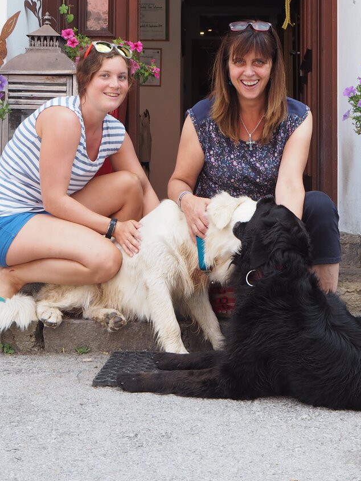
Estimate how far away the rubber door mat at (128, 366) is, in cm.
245.9
